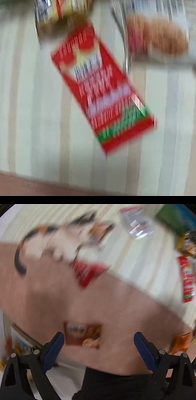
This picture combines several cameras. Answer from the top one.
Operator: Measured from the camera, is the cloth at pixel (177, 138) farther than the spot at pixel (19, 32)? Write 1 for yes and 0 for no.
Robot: 0
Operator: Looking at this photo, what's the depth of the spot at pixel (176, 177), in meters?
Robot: 0.181 meters.
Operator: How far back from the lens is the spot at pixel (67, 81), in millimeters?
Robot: 224 millimeters.
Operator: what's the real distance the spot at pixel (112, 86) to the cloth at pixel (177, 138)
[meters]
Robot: 0.082 meters.
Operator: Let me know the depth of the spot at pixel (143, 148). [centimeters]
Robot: 19.5 centimeters.
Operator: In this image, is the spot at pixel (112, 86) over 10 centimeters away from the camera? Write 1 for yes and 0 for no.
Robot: 1
